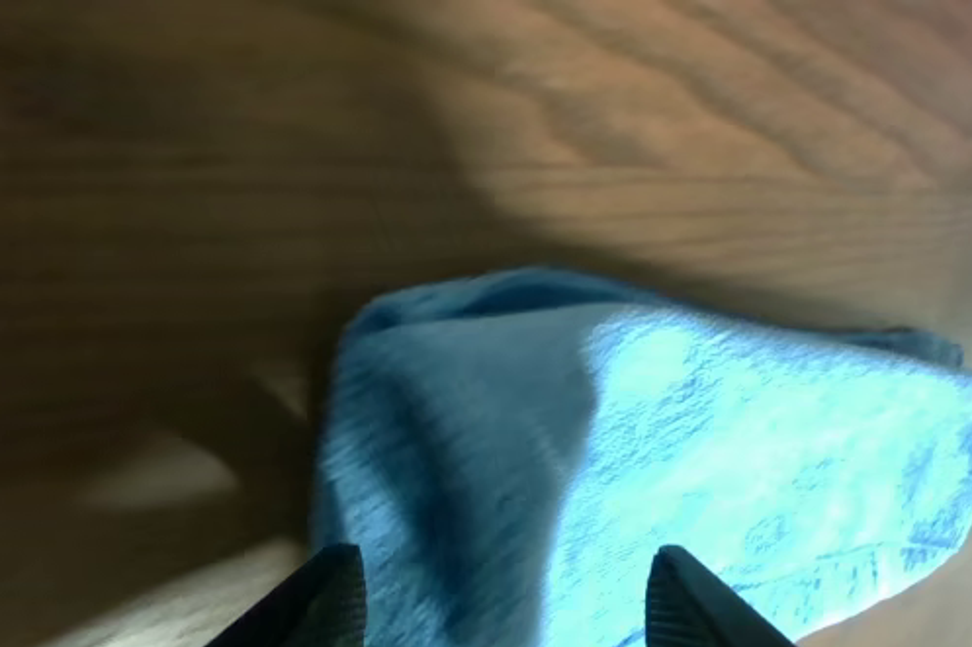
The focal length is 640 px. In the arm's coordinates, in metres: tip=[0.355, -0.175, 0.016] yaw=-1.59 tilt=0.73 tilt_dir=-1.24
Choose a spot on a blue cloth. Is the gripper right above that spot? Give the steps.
Blue cloth: at (579, 423)
Where the gripper would land: (464, 558)
Offset right in the image ~ 0.025 m
Offset up in the image ~ 0.018 m
Image right, in the arm's axes = (cos(yaw), sin(yaw)) = (cos(-1.59), sin(-1.59)) = (-0.019, -1.000)
Image up, in the arm's axes = (-sin(yaw), cos(yaw)) = (1.000, -0.019)
Move = offset right * image right + offset up * image up = 0.025 * (-0.019, -1.000) + 0.018 * (1.000, -0.019) = (0.018, -0.025) m
New position = tip + move = (0.355, -0.175) + (0.018, -0.025) = (0.373, -0.200) m
Length of the move = sqrt(0.018**2 + (-0.025)**2) = 0.031 m
Lined up (within 0.02 m)? 0.031 >= 0.02, so no
